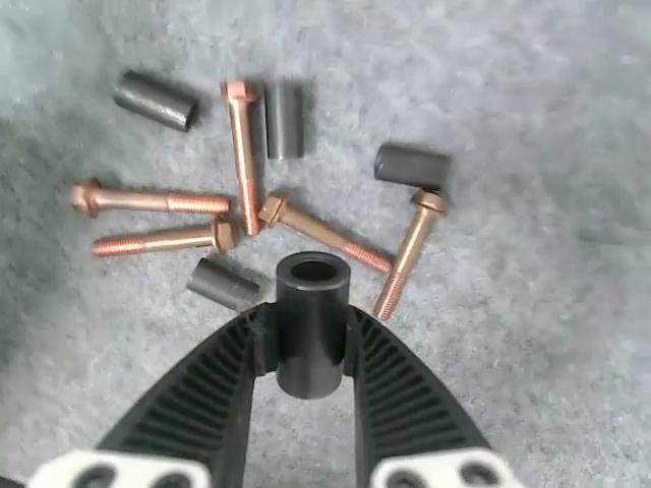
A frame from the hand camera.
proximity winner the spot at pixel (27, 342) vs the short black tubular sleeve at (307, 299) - The short black tubular sleeve at (307, 299).
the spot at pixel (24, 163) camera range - 23 centimetres.
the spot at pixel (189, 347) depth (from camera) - 26 centimetres.
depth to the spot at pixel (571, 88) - 23 centimetres.
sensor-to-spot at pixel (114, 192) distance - 23 centimetres.
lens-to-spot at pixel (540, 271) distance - 26 centimetres.
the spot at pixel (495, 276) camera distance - 26 centimetres.
